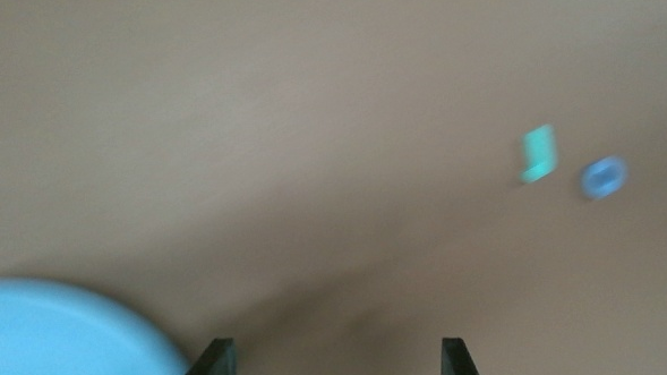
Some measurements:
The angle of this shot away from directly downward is 9°.
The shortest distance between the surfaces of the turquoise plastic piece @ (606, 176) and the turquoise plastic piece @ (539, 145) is 2.1 centimetres.
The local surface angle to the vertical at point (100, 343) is 71°.
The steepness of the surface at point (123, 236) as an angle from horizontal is 0°.
